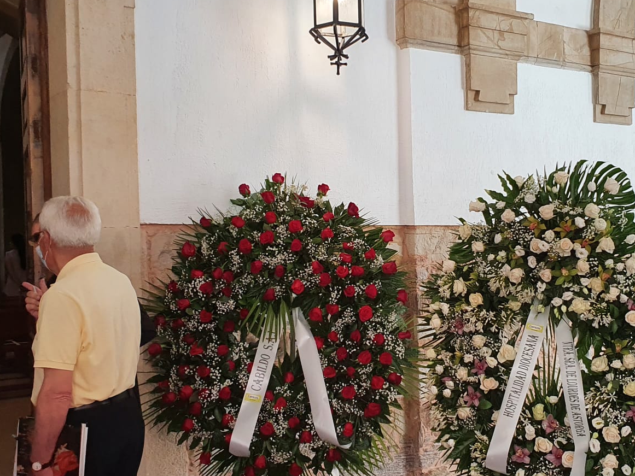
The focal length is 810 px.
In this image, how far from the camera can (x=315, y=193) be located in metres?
5.04

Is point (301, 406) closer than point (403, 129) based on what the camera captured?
Yes

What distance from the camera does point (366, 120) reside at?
530 cm

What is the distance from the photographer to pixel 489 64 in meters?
5.63

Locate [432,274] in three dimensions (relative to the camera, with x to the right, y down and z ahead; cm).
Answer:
(61, 19, 426)

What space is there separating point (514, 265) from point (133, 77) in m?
2.22

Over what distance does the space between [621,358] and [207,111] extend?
105 inches

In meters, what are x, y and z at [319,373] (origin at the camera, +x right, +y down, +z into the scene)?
(0.01, 0.65, 3.84)

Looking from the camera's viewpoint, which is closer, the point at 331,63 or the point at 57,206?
the point at 57,206

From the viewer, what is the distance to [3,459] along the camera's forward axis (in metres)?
5.83

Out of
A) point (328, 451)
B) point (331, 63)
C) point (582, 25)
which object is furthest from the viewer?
point (582, 25)

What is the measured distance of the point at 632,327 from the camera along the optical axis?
3257 millimetres

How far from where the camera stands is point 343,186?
5210mm

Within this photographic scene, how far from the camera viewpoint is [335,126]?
17.0 feet

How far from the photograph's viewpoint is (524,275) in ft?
11.1

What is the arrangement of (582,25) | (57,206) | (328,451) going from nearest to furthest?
(57,206), (328,451), (582,25)

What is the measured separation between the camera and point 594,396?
327 centimetres

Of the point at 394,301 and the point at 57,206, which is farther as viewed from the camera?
the point at 394,301

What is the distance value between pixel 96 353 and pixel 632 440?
7.03ft

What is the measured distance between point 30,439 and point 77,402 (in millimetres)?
195

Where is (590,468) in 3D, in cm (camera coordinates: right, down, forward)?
(115, 97, 328)

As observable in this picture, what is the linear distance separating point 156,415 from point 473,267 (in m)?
1.88

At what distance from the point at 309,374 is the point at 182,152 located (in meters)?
1.53
